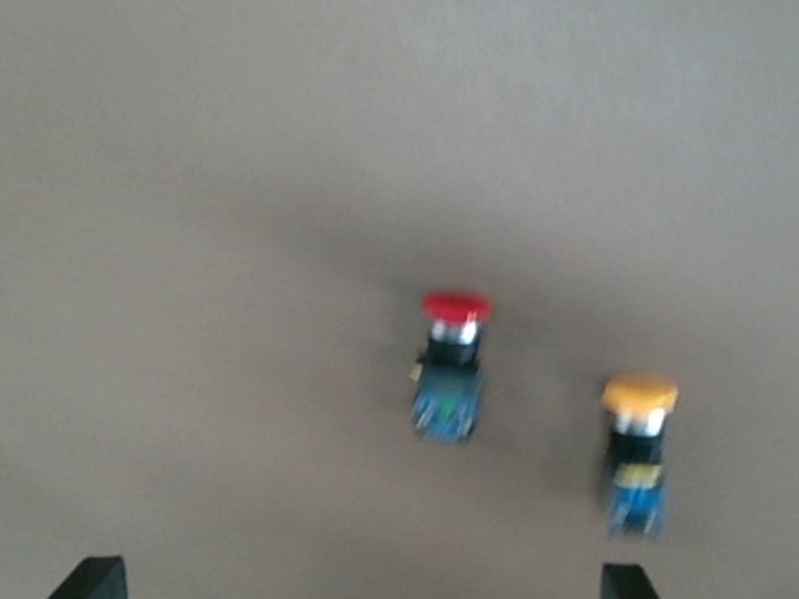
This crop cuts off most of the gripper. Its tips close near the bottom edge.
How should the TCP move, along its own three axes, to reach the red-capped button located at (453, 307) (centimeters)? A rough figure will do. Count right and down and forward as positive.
[+3, -2, +28]
